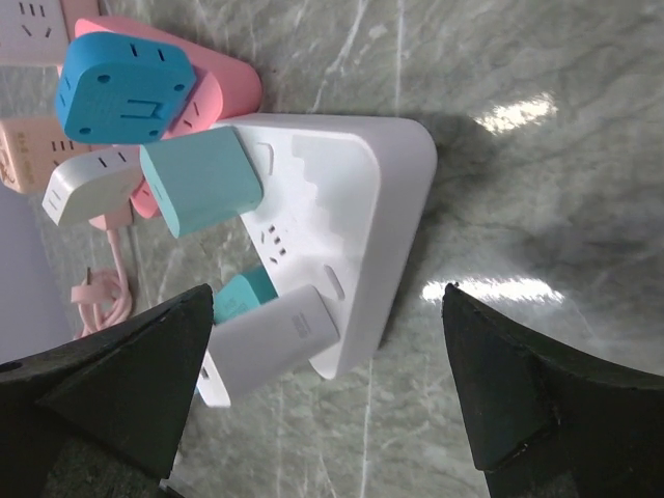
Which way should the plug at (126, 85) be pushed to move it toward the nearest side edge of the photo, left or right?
Left.
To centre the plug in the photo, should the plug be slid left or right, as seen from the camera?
Right.
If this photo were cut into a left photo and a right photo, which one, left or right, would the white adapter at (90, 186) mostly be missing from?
Right.
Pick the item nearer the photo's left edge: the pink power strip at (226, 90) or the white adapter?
The white adapter.
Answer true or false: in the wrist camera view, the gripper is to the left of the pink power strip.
False.
